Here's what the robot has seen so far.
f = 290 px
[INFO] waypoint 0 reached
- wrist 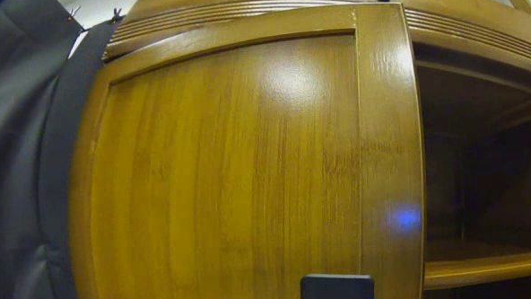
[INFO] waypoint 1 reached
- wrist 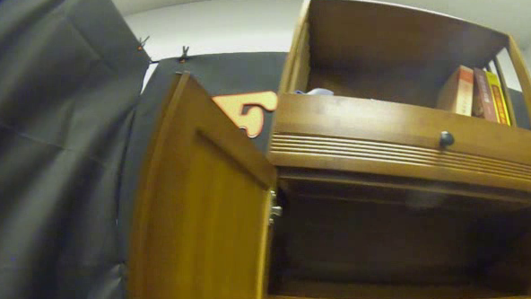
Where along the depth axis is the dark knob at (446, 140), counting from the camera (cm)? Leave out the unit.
40.4

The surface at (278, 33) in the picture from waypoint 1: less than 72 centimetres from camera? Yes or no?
No.

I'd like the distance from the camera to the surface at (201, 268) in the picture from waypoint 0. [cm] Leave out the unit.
16.6

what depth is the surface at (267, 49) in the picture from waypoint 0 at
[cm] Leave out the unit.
19.2

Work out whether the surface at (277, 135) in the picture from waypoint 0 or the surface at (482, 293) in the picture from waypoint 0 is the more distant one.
surface at (482, 293) in the picture from waypoint 0

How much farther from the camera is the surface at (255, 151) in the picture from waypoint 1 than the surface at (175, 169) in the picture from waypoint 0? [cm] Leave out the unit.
13.9

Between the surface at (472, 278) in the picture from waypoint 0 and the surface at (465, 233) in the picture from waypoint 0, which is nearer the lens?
surface at (472, 278) in the picture from waypoint 0

